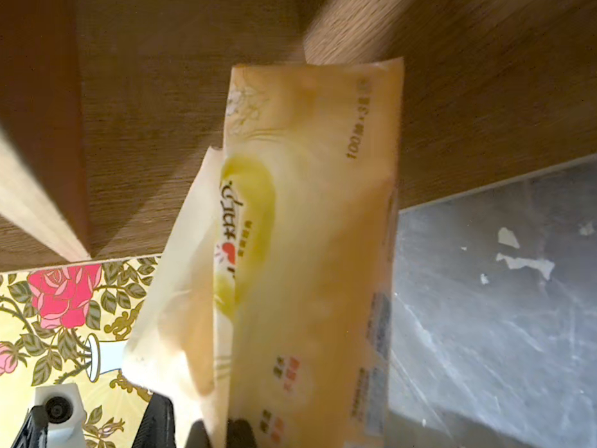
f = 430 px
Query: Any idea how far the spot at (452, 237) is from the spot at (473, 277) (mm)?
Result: about 18 mm
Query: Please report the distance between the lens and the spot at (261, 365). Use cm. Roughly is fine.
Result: about 9 cm
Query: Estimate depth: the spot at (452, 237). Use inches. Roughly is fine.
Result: about 8 in
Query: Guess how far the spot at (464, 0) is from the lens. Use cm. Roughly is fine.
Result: about 17 cm
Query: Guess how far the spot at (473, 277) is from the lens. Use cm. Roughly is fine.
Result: about 20 cm
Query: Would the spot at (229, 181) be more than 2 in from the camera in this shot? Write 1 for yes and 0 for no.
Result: 1
